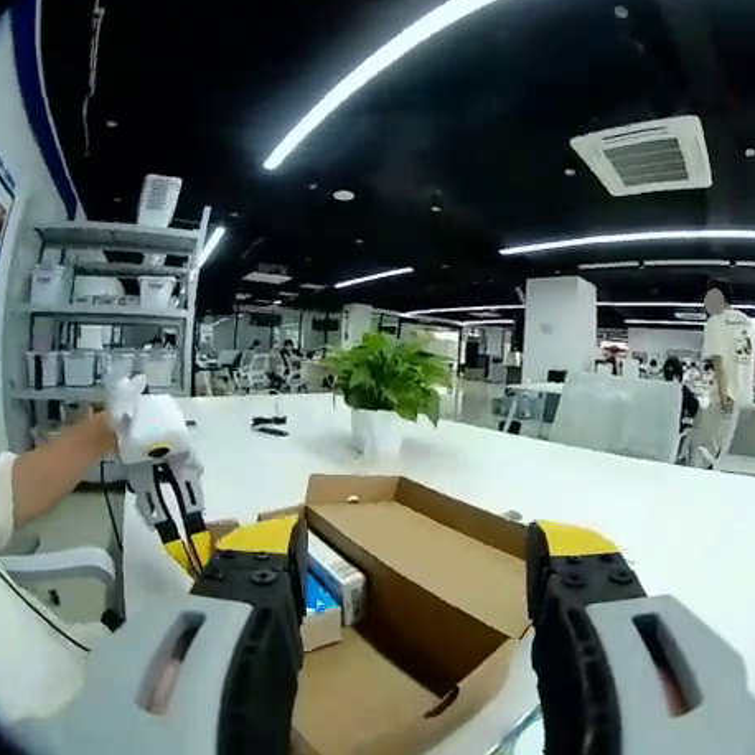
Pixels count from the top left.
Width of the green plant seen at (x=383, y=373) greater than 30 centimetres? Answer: nope
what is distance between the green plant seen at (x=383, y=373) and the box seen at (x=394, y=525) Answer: 52.4 centimetres
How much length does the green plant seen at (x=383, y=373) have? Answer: 30.2 centimetres
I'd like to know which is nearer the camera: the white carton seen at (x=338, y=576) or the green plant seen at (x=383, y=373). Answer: the white carton
